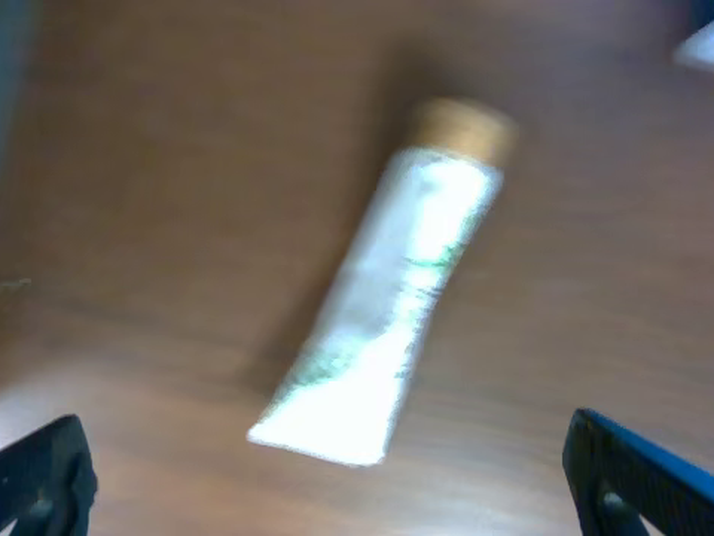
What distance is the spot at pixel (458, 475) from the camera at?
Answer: About 315 mm.
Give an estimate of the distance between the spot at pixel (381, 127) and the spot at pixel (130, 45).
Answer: About 153 mm.
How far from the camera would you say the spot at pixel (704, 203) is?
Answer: About 323 mm.
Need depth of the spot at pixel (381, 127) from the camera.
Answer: About 292 mm.
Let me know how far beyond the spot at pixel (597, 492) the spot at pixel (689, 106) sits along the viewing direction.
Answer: About 230 mm.
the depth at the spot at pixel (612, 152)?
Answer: About 312 mm.
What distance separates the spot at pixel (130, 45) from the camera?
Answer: About 270 mm.
